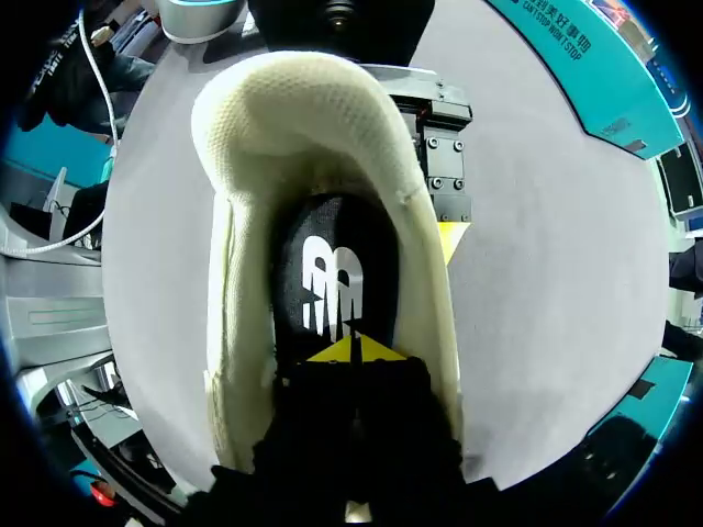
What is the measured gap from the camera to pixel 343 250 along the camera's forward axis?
4.09 inches

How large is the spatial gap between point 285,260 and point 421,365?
2.89 inches

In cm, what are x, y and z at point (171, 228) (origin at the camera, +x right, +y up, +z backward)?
(-15.9, 2.0, -15.4)

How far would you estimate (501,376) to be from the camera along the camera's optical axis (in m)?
0.133

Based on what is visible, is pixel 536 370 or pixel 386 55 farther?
pixel 536 370

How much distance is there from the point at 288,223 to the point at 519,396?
8.47 inches

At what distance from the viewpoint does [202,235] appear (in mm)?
151

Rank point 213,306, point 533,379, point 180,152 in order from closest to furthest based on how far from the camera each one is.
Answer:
point 213,306, point 533,379, point 180,152

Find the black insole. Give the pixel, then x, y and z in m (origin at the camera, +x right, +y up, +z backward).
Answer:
(331, 269), at (-0.011, -0.008, -0.104)

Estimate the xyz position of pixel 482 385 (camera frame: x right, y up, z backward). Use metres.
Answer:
(0.094, -0.099, -0.133)

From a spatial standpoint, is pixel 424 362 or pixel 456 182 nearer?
pixel 424 362

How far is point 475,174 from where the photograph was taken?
146 millimetres

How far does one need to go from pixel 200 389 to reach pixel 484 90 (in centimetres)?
36.9

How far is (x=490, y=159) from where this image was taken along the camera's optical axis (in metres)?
0.146

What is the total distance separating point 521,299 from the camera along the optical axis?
0.137 metres

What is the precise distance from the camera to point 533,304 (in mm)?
136

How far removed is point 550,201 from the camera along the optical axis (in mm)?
141

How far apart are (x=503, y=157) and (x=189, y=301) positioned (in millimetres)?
274
